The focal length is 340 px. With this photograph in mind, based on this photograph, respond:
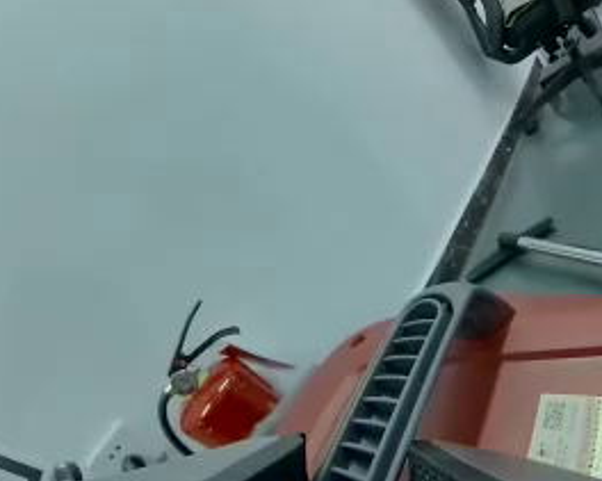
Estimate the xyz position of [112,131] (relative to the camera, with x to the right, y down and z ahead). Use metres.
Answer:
(-0.324, -0.188, 0.562)

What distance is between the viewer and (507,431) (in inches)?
4.03

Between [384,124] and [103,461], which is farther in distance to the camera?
[384,124]

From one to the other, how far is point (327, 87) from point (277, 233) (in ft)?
1.32

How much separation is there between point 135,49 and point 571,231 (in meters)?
1.02

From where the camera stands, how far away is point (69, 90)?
1.757ft

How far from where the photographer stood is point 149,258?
1.806 ft

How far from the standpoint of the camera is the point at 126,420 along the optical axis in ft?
1.55

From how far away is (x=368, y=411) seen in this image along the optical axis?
0.359 ft

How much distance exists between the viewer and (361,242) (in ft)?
2.48

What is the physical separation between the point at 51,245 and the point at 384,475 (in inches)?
22.44

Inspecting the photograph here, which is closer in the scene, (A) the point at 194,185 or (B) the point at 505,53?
(A) the point at 194,185

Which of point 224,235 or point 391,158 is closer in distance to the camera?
point 224,235

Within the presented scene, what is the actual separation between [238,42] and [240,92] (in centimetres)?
13.3

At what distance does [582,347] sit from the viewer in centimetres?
9.8

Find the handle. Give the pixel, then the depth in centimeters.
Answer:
(384, 434), 9.7 centimeters

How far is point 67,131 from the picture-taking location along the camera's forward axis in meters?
0.53

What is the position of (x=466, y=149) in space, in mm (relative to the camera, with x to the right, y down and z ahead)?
(537, -311, 1043)
